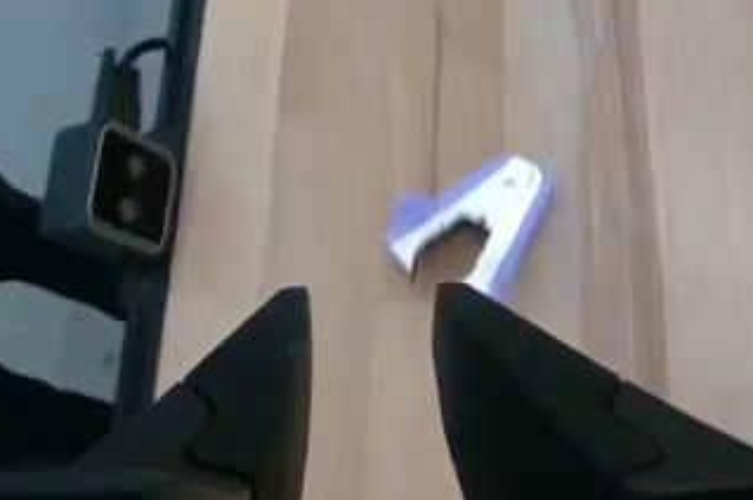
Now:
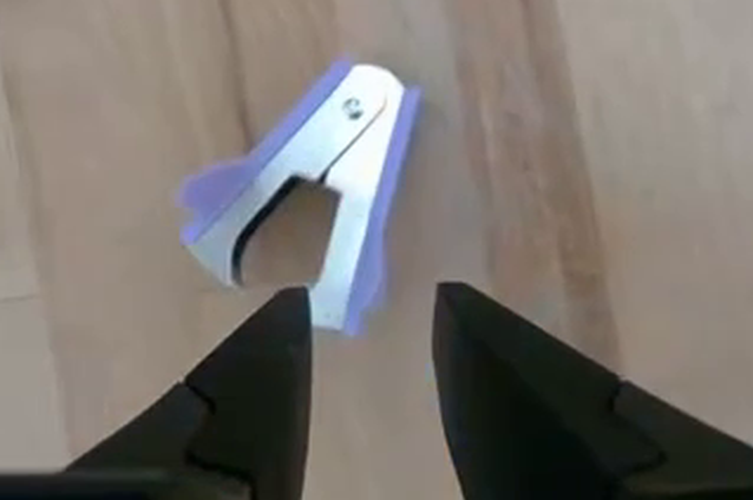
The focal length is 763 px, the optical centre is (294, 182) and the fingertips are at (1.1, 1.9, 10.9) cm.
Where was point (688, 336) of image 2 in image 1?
[717, 367]
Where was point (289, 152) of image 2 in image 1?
[462, 200]
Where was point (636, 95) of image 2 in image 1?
[696, 211]
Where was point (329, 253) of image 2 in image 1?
[475, 270]
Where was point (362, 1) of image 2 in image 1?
[524, 123]
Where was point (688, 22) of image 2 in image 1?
[733, 169]
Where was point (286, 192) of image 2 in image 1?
[457, 218]
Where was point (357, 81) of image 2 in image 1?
[513, 166]
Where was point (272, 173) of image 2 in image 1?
[448, 210]
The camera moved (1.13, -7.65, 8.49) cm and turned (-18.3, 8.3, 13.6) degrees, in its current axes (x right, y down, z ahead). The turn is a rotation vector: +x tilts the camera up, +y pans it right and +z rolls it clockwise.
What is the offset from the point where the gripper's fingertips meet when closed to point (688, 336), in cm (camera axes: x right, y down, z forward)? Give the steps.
Match in image 1: (717, 367)
Lens distortion: small
Corrected for the turn = (717, 367) rotated by (18.3, -8.3, -13.6) degrees = (582, 33)
Parallax in y = 33 - 336 = -303 px
Pixels from centre = 33 - 182 = -149 px
Depth = (focal length * move down - pixels from centre * move ahead) / parallax = (763 * (-7.65) - (-149) * 8.49) / (-303) = (-5836.95 - (-1265.01)) / (-303) = -4571.94 / (-303) = 15.1 cm
Right of the camera = (x - centre x) * depth / focal length = (688 - 294) * 15.1 / 763 = 7.8 cm
Down from the camera = (y - centre y) * depth / focal length = (336 - 182) * 15.1 / 763 = 3.0 cm
Offset = (right, down, depth) - fingertips = (7.8, 3.0, 15.1) - (1.1, 1.9, 10.9) = (6.7, 1.1, 4.2) cm
Between the fingers? no
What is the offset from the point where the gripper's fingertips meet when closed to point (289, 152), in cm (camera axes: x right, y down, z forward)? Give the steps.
Match in image 1: (462, 200)
Lens distortion: small
Corrected for the turn = (462, 200) rotated by (18.3, -8.3, -13.6) degrees = (325, -75)
Parallax in y = -75 - 152 = -227 px
Pixels from centre = -75 - 182 = -257 px
Depth = (focal length * move down - pixels from centre * move ahead) / parallax = (763 * (-7.65) - (-257) * 8.49) / (-227) = (-5836.95 - (-2181.93)) / (-227) = -3655.02 / (-227) = 16.1 cm
Right of the camera = (x - centre x) * depth / focal length = (289 - 294) * 16.1 / 763 = -0.1 cm
Down from the camera = (y - centre y) * depth / focal length = (152 - 182) * 16.1 / 763 = -0.6 cm
Offset = (right, down, depth) - fingertips = (-0.1, -0.6, 16.1) - (1.1, 1.9, 10.9) = (-1.2, -2.5, 5.2) cm
Between the fingers? no
